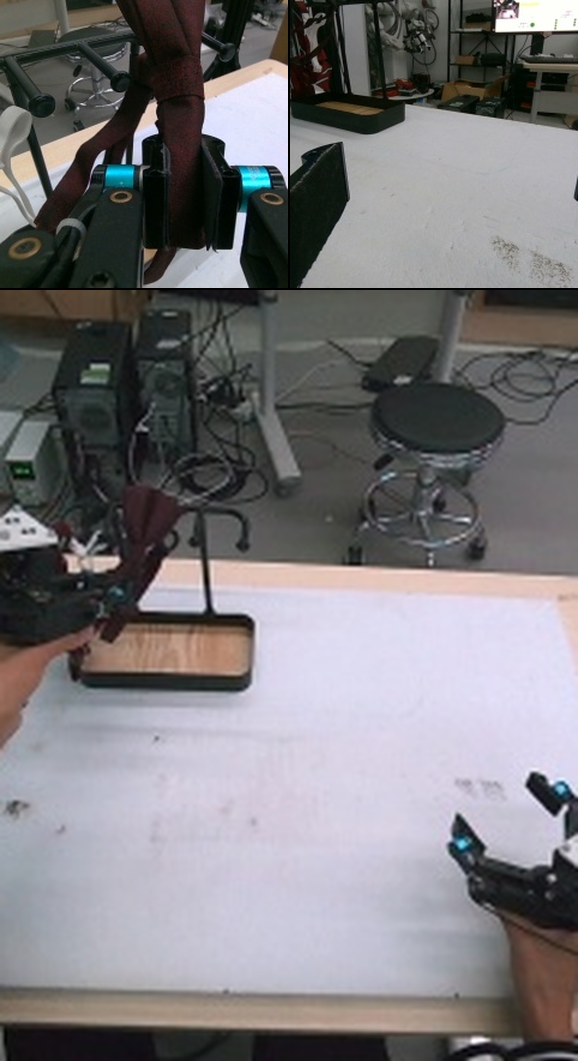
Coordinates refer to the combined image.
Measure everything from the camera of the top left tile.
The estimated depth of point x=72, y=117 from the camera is 1.444 metres.
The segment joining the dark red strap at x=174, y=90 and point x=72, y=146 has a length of 0.334 metres.
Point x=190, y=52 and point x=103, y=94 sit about 1.433 metres from each other.
